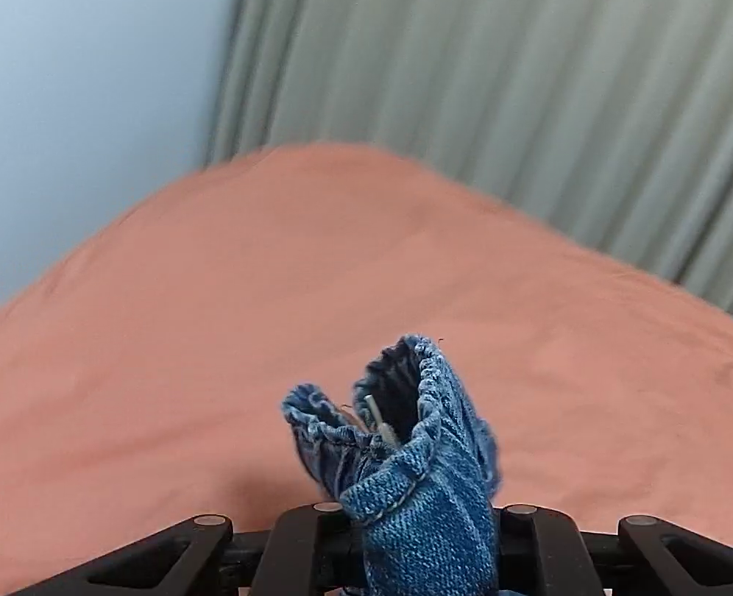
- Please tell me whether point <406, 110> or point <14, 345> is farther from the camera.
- Point <406, 110>.
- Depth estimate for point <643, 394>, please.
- 52.0 cm.
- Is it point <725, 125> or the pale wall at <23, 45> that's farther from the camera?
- Point <725, 125>.
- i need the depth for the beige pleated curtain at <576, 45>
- 105.5 cm.
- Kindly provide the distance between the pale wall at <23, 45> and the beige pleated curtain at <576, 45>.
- 106.5 cm.
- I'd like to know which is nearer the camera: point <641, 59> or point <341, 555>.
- Point <341, 555>.
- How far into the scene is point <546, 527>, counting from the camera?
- 9.0 cm.
